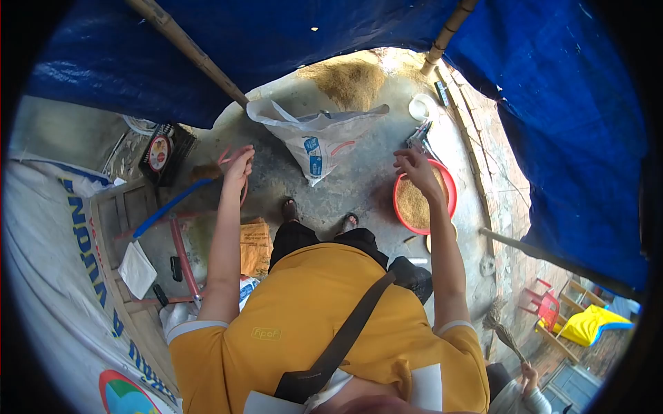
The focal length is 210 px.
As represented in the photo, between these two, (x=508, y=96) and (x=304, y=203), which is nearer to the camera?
(x=508, y=96)

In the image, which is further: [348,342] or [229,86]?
[229,86]

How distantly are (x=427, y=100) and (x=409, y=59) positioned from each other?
0.375 meters

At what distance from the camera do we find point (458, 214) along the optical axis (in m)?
1.345

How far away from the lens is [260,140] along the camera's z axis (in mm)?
1277

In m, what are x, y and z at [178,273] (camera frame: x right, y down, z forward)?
(-0.639, 0.285, 0.699)

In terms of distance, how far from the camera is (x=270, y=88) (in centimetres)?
122.9

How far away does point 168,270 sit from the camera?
0.696 meters

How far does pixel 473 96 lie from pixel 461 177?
2.389ft

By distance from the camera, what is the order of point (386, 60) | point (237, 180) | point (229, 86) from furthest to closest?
point (386, 60)
point (229, 86)
point (237, 180)

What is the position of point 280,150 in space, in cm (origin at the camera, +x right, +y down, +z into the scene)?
(-30.9, -35.1, 129.7)

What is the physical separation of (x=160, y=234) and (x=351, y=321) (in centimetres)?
90.7

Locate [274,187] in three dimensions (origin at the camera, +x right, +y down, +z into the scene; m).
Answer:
(-0.339, -0.117, 1.280)

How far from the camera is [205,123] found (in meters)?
1.048

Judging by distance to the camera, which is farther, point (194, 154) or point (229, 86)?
point (194, 154)

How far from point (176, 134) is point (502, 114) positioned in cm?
192.3

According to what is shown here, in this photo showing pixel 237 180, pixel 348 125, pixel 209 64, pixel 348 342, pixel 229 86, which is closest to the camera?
pixel 348 342

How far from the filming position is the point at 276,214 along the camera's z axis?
1.297 m

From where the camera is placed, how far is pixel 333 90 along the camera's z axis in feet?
4.068

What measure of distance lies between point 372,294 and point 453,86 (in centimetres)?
163.7

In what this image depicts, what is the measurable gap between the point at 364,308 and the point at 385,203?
3.756 feet

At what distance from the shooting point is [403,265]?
480 millimetres

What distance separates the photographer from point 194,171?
1.266 meters
